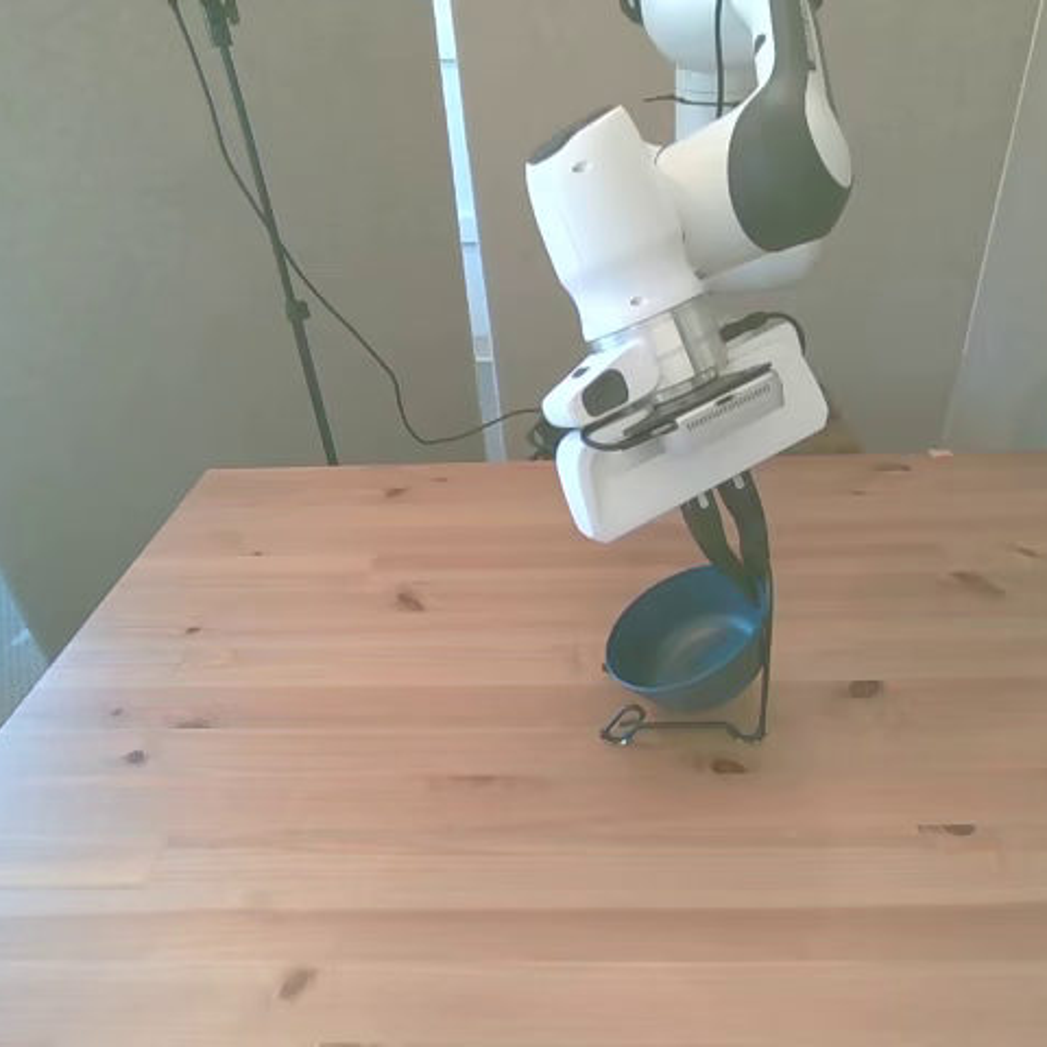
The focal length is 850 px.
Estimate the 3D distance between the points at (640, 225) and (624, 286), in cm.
3.8
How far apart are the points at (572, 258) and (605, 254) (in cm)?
2.3
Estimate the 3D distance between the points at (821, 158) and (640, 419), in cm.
19.6
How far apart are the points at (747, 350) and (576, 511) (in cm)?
16.3
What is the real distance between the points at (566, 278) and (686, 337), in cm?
8.7
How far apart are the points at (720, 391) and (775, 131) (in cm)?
16.5
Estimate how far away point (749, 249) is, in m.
0.58
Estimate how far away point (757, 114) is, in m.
0.53
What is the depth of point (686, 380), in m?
0.55
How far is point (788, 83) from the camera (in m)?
0.54
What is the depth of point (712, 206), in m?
0.56
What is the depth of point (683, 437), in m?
0.58
